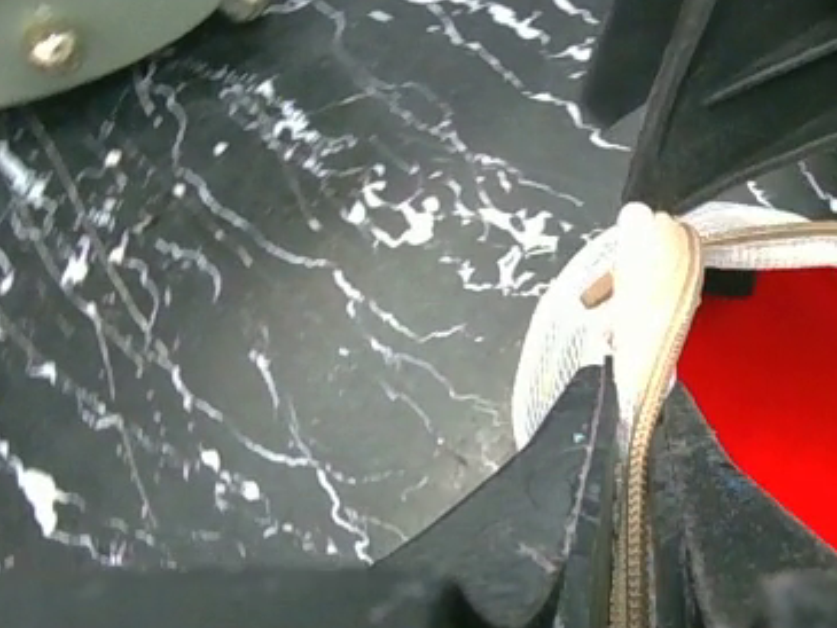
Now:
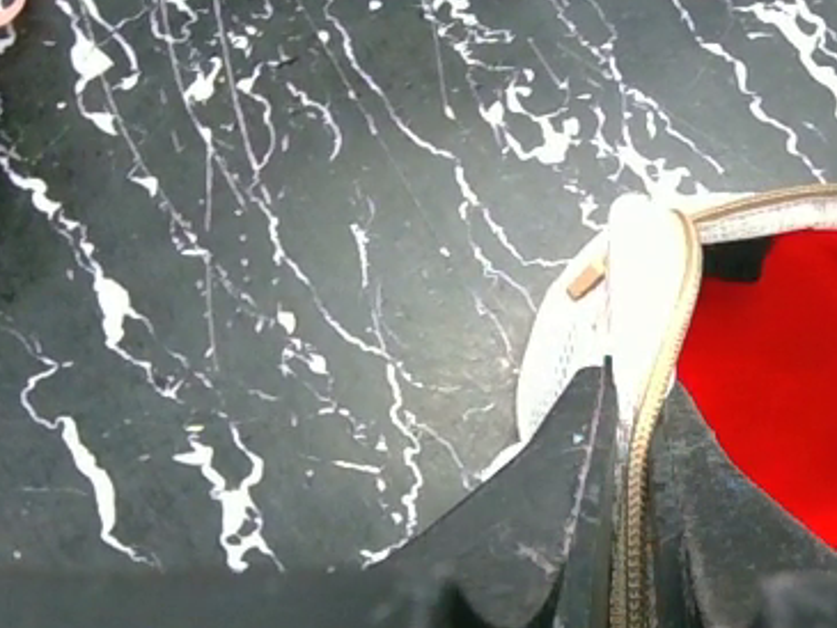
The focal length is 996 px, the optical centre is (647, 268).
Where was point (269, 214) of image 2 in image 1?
[169, 365]
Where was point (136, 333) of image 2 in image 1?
[69, 513]
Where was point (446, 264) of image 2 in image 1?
[347, 363]
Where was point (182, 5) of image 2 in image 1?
[39, 200]
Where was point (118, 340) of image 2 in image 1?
[53, 525]
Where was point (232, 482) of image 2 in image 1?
hidden
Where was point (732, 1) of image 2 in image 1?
[548, 50]
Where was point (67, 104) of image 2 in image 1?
out of view
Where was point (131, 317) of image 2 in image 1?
[61, 500]
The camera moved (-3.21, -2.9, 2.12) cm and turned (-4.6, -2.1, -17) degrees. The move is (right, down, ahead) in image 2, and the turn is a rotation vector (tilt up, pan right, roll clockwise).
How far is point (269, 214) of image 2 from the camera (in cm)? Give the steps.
Match in image 1: (169, 365)
Lens distortion: small
Without the rotation = (169, 365) rotated by (4.6, 2.1, 17) degrees = (217, 149)
Parallax in y = 149 − 214 = -65 px
Pixels from centre = 149 − 268 = -119 px
Depth = (focal length × move down − pixels from centre × move ahead) / parallax = (996 × (-2.9) − (-119) × 2.12) / (-65) = (-2888.4 − (-252.28)) / (-65) = -2636.12 / (-65) = 40.6 cm
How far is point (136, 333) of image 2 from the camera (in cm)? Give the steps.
Match in image 1: (69, 513)
Lens distortion: small
Without the rotation = (69, 513) rotated by (4.6, 2.1, 17) degrees = (88, 259)
Parallax in y = 259 − 333 = -74 px
Pixels from centre = 259 − 268 = -9 px
Depth = (focal length × move down − pixels from centre × move ahead) / parallax = (996 × (-2.9) − (-9) × 2.12) / (-74) = (-2888.4 − (-19.08)) / (-74) = -2869.32 / (-74) = 38.8 cm
